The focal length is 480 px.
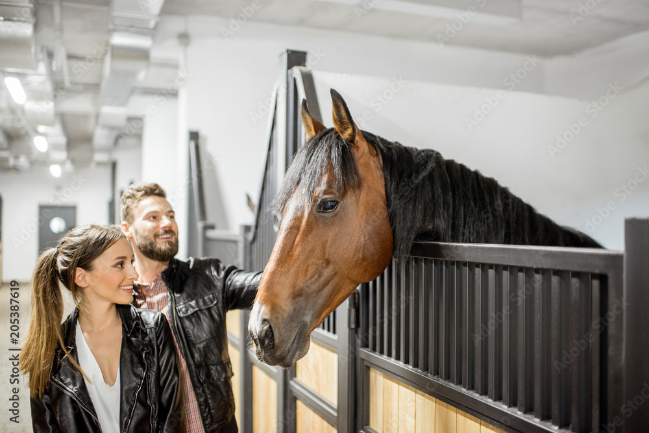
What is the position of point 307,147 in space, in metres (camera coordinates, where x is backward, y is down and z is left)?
(-1.26, -0.18, 0.04)

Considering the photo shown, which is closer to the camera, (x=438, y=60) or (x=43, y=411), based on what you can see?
(x=43, y=411)

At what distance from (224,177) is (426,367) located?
3.59 metres

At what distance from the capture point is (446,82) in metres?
5.20

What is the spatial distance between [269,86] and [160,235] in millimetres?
3134

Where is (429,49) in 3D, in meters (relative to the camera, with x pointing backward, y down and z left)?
(-5.15, -1.78, -1.12)

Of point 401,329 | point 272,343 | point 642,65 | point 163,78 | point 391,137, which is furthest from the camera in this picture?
point 163,78

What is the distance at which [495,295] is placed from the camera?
1.01m

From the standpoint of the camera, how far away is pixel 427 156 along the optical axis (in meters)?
1.32

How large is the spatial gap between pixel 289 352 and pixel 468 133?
1.83 m

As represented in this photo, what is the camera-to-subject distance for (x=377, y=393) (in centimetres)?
148

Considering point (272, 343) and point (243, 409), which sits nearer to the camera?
point (272, 343)

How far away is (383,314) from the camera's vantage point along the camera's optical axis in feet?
4.76

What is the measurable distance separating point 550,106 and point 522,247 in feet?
7.00

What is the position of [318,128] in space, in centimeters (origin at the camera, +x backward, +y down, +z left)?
(-147, -27, 2)

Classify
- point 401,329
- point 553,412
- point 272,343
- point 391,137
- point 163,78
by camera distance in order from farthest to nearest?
point 163,78 → point 391,137 → point 401,329 → point 272,343 → point 553,412

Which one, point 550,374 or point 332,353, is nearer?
point 550,374

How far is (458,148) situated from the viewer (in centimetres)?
255

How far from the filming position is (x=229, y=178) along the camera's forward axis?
454cm

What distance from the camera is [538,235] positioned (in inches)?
57.0

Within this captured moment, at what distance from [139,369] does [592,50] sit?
5.70 m

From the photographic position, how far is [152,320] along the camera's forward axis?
1.43 metres

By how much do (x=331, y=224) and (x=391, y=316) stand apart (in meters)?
0.39
